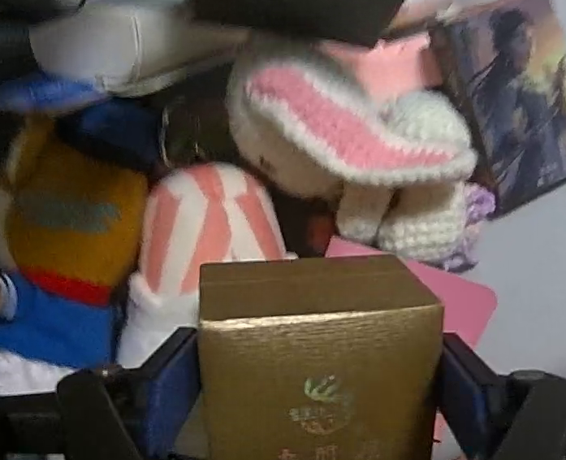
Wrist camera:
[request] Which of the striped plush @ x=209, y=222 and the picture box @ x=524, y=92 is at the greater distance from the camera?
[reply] the picture box
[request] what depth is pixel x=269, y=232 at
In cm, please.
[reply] about 22.3 centimeters
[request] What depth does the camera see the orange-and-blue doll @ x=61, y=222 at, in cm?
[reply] about 20.5 centimeters
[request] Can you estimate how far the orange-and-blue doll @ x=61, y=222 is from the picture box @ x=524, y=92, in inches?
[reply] about 7.9 inches
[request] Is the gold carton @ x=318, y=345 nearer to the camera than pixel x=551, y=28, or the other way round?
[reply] the gold carton @ x=318, y=345
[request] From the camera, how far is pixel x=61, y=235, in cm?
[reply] about 20.3 centimeters
